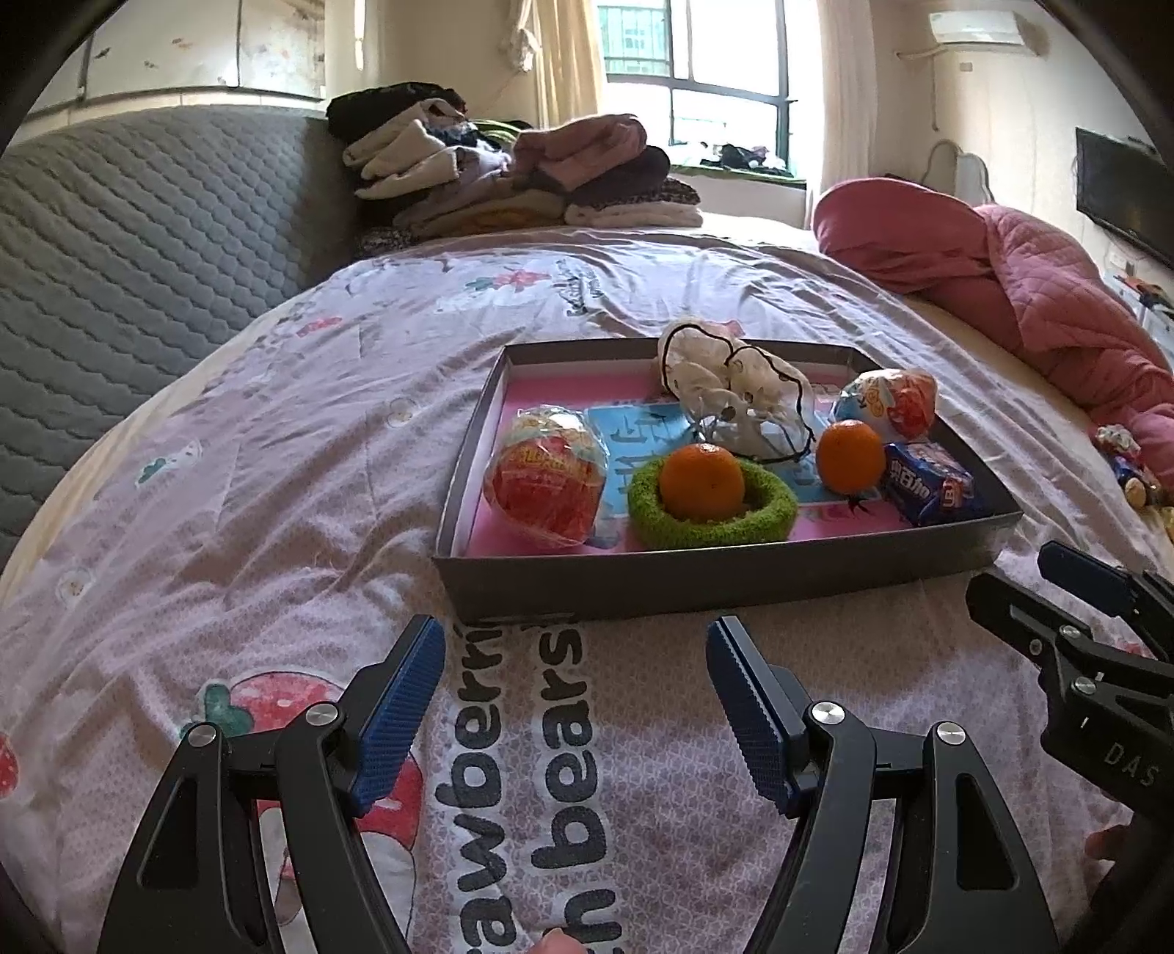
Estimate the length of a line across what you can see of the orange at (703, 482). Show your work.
Physical size ≈ 3.9 cm
Edges: (658, 482), (744, 482)
Size in the image = 744 - 658 = 86 px
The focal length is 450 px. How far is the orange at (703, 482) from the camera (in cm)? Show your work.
Depth = focal length × physical size / size in the image = 450 × 3.9 / 86 = 20.4 cm
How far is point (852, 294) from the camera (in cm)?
54.9
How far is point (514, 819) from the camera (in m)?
0.116
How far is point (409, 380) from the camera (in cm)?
33.8
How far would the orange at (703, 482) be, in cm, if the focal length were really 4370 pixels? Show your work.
Depth = focal length × physical size / size in the image = 4370 × 3.9 / 86 = 198.2 cm
